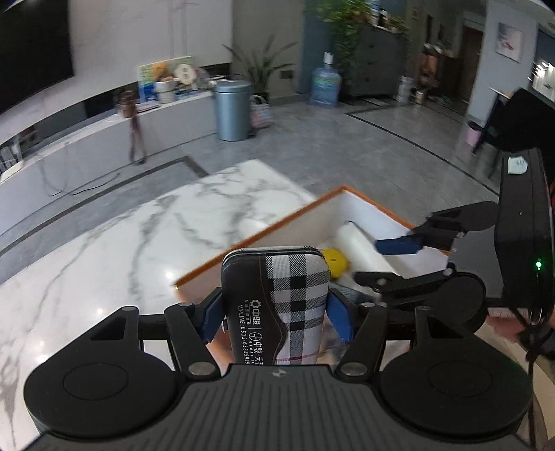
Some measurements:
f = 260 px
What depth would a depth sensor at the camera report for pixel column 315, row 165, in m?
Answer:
1.48 m
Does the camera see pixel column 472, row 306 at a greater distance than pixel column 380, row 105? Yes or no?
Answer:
no
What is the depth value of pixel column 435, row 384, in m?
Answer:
0.05 m
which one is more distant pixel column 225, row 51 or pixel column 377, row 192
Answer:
pixel column 225, row 51
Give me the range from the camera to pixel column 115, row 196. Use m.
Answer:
1.22 m
